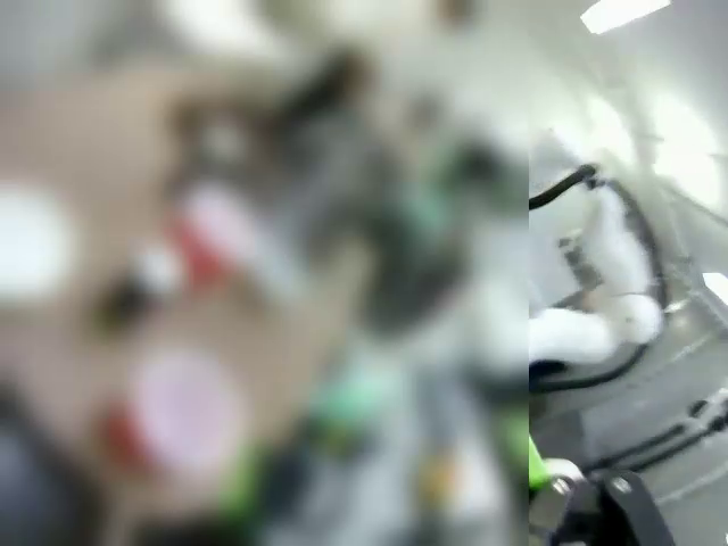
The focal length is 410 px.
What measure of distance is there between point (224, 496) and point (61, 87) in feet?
1.833

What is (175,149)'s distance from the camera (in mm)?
570

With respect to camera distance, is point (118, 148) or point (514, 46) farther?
point (514, 46)

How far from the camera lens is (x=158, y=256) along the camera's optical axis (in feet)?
1.498

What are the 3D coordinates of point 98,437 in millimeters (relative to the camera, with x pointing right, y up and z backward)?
(-235, -140, -295)

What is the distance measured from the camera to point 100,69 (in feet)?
1.593

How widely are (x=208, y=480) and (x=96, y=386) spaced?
148 mm

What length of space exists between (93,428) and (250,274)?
1.091 ft

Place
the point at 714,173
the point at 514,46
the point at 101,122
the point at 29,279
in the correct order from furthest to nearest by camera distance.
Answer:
the point at 514,46
the point at 714,173
the point at 101,122
the point at 29,279

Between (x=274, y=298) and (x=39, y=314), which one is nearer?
(x=39, y=314)

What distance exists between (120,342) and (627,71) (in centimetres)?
355.8

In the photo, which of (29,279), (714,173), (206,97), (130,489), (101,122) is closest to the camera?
(29,279)

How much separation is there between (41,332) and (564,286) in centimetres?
221.7

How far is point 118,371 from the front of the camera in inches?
13.60

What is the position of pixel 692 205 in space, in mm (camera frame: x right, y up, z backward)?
(2557, 577, -2456)

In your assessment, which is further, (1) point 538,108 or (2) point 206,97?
(1) point 538,108

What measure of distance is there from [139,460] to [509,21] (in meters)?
3.857

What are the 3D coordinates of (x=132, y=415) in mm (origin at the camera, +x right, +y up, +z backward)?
(-220, -129, -335)

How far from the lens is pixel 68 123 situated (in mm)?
407

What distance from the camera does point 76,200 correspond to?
382mm

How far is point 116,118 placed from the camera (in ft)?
1.592

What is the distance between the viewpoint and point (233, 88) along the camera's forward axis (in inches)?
31.50

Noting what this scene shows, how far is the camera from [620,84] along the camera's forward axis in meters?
2.631
